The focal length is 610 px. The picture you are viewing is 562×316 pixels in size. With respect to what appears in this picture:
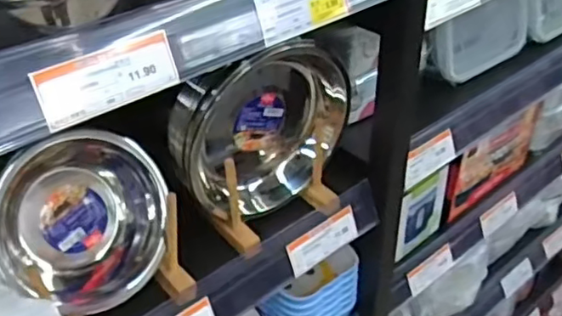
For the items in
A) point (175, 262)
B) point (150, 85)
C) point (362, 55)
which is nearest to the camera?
point (150, 85)

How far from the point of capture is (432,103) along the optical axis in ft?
2.781

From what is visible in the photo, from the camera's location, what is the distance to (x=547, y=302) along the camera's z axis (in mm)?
1540

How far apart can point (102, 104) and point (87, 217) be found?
22.7cm

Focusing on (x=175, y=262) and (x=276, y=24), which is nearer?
(x=276, y=24)

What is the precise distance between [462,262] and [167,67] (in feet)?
2.399

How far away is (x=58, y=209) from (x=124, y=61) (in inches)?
9.25

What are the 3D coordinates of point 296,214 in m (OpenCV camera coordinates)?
(0.016, 0.062, 0.681)

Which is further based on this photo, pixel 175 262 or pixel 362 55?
pixel 362 55

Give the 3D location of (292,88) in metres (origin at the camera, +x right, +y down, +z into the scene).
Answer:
(0.014, -0.086, 0.756)

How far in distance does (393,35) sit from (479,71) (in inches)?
13.20

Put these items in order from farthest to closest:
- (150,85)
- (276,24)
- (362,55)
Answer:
1. (362,55)
2. (276,24)
3. (150,85)

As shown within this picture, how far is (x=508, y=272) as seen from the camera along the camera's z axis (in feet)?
4.105

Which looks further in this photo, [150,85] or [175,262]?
[175,262]

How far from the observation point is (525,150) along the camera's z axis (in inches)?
42.05

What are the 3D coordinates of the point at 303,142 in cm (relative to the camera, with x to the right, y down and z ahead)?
(2.4, -1.7, 65.9)

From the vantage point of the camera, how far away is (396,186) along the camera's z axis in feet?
2.255

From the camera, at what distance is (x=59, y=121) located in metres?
0.371

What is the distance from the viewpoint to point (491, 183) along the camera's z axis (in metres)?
1.017

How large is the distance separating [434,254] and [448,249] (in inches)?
0.96

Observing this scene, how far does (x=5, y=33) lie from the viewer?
0.373m

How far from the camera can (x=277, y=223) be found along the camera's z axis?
674 millimetres

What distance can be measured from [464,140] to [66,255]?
52.7cm
